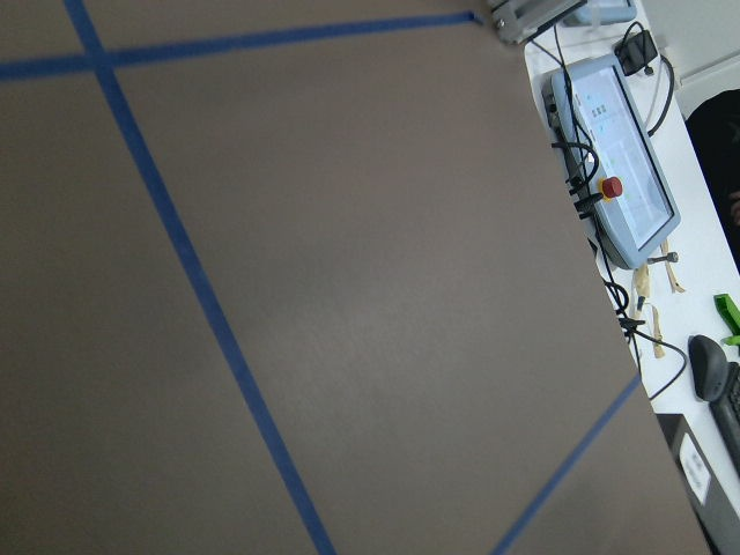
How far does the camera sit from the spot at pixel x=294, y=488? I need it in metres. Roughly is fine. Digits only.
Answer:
0.31
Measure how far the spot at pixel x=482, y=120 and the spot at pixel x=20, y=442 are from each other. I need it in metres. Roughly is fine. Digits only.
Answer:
0.41
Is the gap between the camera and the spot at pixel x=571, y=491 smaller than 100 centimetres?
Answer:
yep
